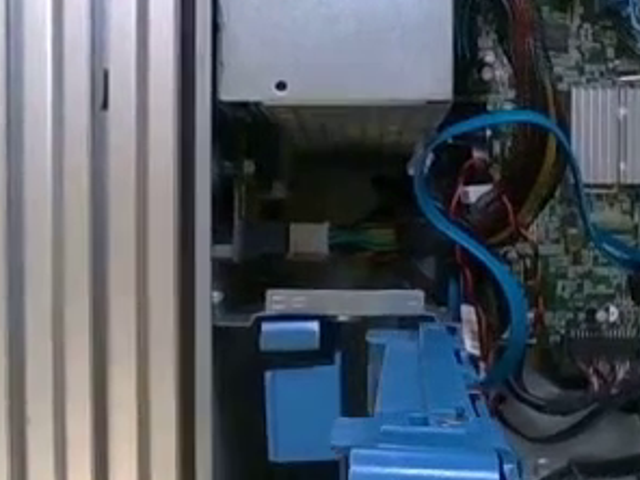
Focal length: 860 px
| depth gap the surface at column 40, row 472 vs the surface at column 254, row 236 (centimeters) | 14.2 |
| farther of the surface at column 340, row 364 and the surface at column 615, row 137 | surface at column 615, row 137 |
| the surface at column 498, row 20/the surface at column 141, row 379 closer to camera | surface at column 498, row 20 |
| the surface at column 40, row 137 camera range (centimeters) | 39.8 |
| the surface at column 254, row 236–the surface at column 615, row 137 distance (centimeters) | 18.5 |
